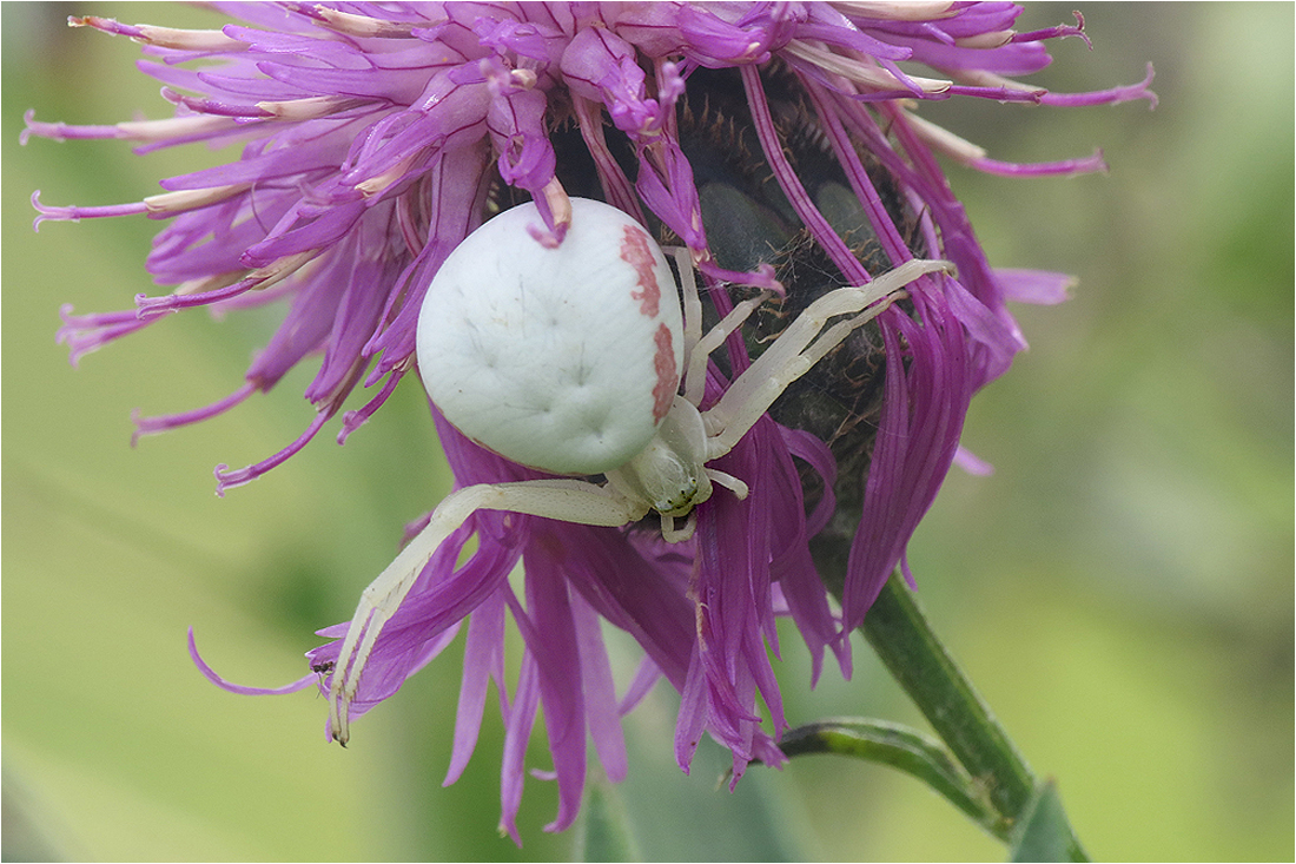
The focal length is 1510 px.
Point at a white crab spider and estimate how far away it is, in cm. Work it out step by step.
Pixel: (588, 386)
Endpoints: (329, 692), (941, 261)
Span in pixels = sqrt((941 - 329)^2 + (692 - 261)^2) = 749 px
Actual span ≈ 2.1 cm
Distance = focal length * actual span / span in pixels = 1510 * 2.1 / 749 = 4.2 cm
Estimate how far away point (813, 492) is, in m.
0.050
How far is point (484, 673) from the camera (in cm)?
5.4
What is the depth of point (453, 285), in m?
0.042
